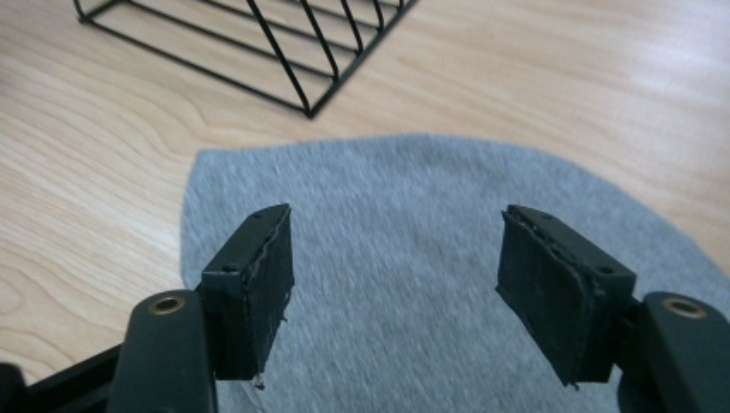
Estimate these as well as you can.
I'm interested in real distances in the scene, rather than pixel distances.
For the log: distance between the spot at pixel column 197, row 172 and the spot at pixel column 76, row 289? 6.9 cm
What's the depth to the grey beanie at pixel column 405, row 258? 16.5 cm
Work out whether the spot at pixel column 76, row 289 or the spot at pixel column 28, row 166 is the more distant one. The spot at pixel column 28, row 166
